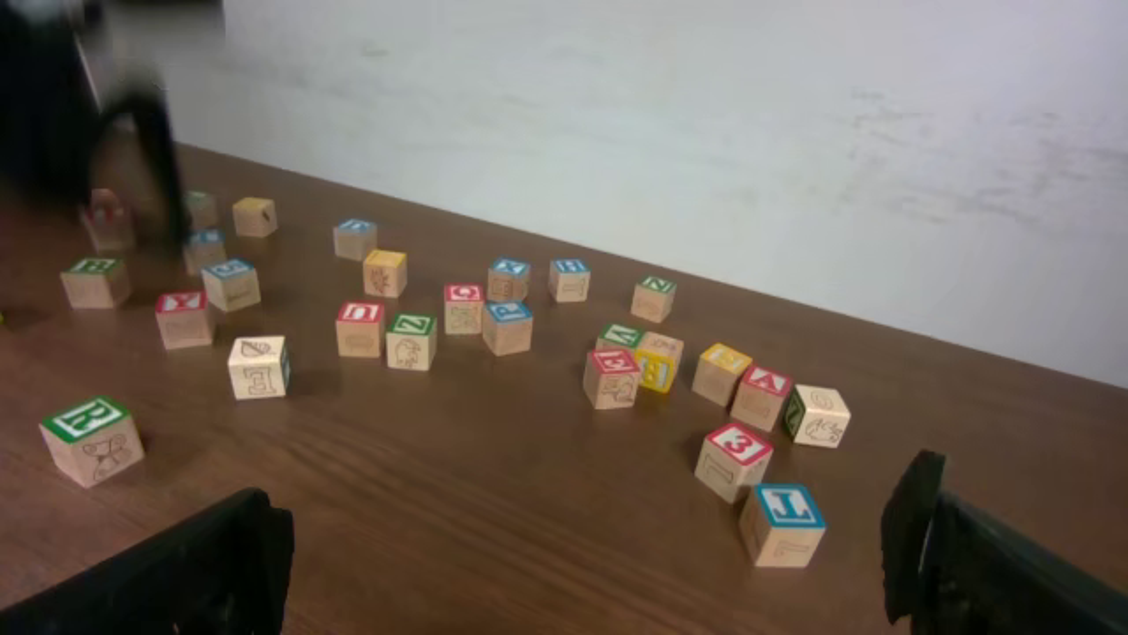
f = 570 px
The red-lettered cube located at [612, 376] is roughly 4 centimeters across.
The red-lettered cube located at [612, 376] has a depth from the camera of 39 centimeters.
